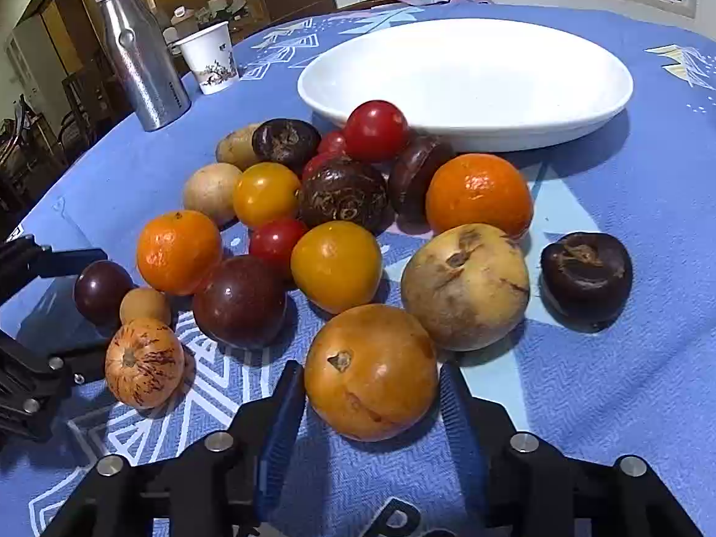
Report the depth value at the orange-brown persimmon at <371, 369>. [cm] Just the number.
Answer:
10.4
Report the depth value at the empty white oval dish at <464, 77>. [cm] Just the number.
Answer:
28.6
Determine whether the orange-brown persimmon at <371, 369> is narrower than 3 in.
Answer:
yes
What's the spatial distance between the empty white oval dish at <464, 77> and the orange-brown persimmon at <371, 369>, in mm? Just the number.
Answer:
277
